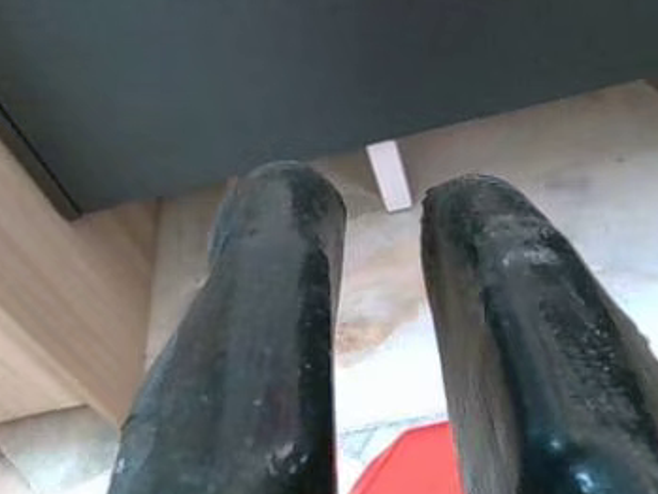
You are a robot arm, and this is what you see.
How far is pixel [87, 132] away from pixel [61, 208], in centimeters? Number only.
11.6
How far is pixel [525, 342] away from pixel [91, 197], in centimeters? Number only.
86.1
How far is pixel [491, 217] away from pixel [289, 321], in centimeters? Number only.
2.6
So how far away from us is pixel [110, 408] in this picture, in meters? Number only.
0.900
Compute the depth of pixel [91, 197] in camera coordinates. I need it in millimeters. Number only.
873
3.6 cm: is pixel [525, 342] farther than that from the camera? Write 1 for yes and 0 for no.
1
